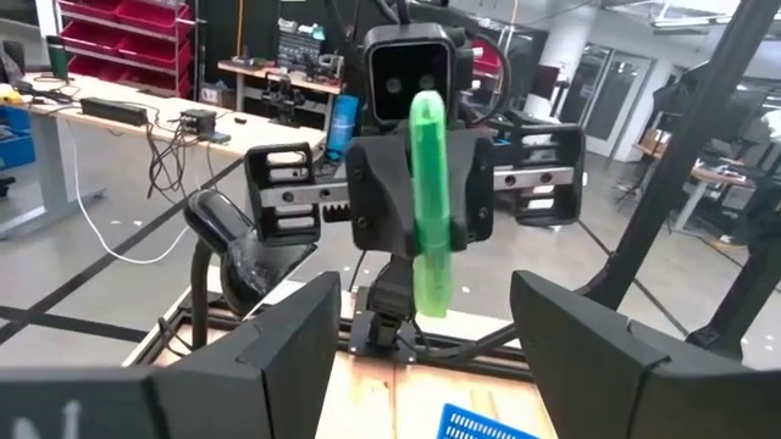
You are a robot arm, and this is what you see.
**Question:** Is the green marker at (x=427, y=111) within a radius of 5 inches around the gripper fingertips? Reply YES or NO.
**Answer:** YES

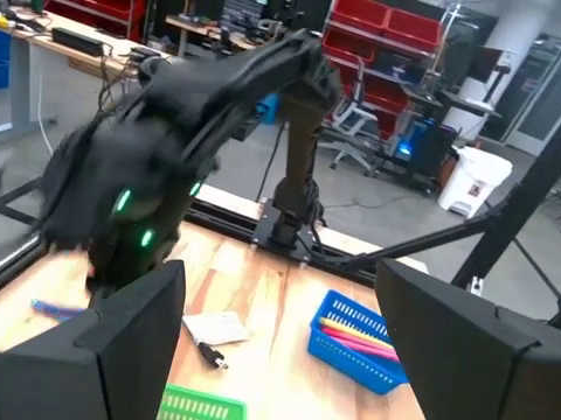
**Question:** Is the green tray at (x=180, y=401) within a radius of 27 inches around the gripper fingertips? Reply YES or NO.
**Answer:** YES

